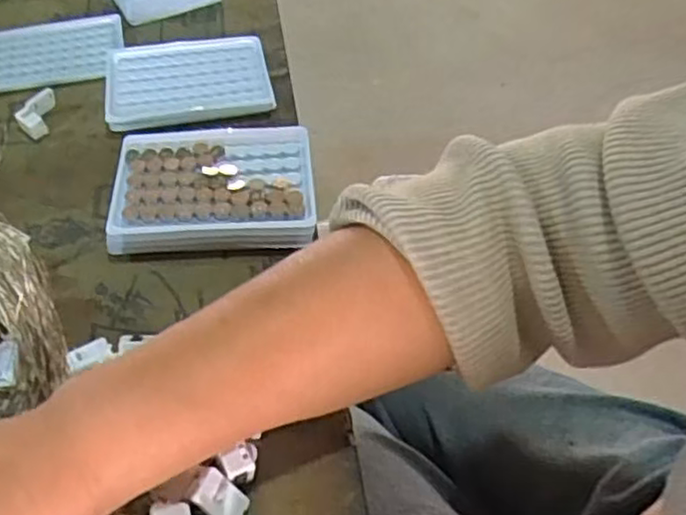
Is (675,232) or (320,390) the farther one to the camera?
(320,390)

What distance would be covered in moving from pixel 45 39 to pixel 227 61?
0.595 feet

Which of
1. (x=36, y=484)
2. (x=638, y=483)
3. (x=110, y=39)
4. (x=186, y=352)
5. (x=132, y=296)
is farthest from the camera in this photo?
(x=110, y=39)

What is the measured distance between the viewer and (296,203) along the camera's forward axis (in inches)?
17.18

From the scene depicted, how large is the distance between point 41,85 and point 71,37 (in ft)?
0.23

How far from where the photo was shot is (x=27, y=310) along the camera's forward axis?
1.079 feet

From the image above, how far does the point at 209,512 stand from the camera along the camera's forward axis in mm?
314

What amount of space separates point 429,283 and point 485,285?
2.5 cm

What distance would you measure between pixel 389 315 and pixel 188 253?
177 mm

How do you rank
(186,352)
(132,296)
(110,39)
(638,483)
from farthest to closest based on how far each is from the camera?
(110,39)
(638,483)
(132,296)
(186,352)

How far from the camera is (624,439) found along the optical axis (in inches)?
22.68

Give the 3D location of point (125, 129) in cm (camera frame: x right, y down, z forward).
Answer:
(-16.7, -9.8, 51.4)

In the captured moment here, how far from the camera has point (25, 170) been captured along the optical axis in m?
0.49

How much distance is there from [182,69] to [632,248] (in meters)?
0.39

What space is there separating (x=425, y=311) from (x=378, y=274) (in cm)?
2.6

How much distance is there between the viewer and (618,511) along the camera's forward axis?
53.8cm

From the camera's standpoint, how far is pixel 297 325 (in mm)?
303

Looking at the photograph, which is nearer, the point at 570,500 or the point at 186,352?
the point at 186,352

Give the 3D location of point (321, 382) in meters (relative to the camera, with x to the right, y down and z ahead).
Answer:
(-0.010, 0.054, 0.308)

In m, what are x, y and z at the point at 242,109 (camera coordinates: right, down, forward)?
(-0.078, -0.114, 0.526)

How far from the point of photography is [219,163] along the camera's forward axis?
0.46 metres

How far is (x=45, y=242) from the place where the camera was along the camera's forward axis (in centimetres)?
44.1
